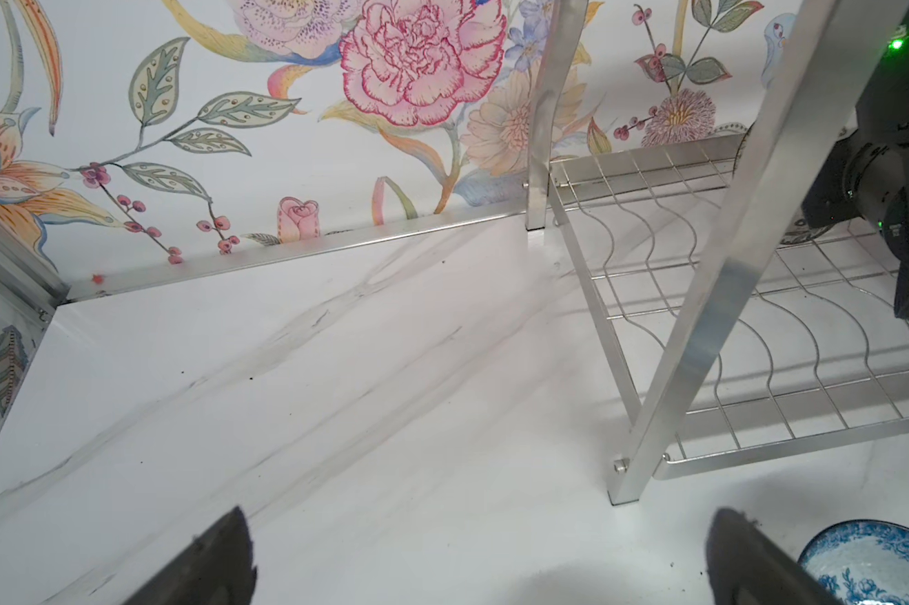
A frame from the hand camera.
### If this photo were printed mirror-reversed across a two-page spread, which page would the rack seen at (737, 298) be on, right or left?
left

### With 12 o'clock as straight ahead, which is closer to the direction of the rack seen at (737, 298) for a viewer at the camera looking where it looks: 3 o'clock or 9 o'clock?
3 o'clock

